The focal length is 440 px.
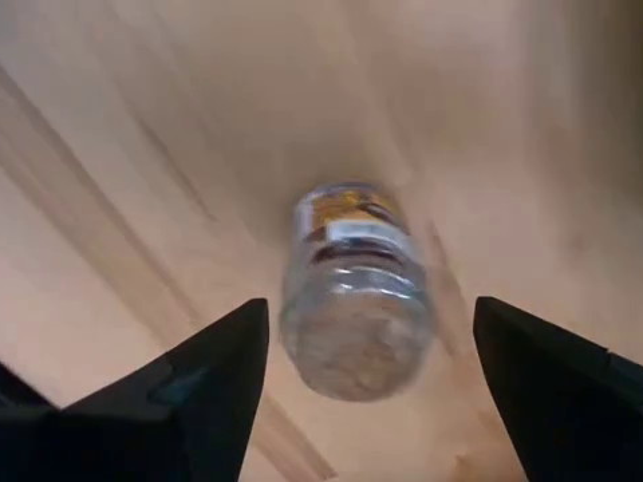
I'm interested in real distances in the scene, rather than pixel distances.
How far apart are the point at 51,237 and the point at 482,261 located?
16.1 cm

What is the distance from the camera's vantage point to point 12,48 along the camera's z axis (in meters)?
0.128

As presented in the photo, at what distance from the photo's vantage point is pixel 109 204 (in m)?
0.155

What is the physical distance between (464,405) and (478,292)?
71mm

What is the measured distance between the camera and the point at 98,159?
146 mm

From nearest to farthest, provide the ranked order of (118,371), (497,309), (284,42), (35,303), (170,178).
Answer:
1. (497,309)
2. (284,42)
3. (170,178)
4. (35,303)
5. (118,371)

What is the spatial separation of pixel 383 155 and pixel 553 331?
0.081m

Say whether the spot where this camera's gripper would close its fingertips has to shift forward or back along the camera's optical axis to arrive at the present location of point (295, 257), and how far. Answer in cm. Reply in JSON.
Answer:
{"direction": "forward", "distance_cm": 1.9}

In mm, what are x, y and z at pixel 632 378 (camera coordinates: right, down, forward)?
(47, 21, 62)

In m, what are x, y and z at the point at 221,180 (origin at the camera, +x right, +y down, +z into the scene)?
(-0.034, -0.021, 0.149)

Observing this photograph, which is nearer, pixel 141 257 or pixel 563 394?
pixel 563 394

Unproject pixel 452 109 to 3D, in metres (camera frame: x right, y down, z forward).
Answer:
(0.041, -0.041, 0.135)

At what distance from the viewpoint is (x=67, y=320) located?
0.603 ft

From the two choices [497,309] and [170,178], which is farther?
[170,178]

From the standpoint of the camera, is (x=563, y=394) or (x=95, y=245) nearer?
(x=563, y=394)

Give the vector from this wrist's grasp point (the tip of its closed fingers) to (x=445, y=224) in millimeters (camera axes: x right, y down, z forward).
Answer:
(30, -25, 48)

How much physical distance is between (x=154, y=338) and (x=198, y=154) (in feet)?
0.291

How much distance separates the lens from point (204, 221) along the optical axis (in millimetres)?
158

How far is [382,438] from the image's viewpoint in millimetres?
224

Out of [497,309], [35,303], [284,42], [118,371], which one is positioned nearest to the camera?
[497,309]

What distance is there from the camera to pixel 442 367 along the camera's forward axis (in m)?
0.196

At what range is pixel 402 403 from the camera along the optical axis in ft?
0.688

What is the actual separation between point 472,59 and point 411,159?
0.035 m

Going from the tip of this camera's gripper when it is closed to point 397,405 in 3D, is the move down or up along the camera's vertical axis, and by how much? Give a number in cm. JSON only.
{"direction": "down", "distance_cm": 6.1}

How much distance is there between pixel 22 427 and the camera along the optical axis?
0.036 metres

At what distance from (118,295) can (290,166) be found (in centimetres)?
9.0

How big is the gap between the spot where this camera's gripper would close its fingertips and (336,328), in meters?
0.012
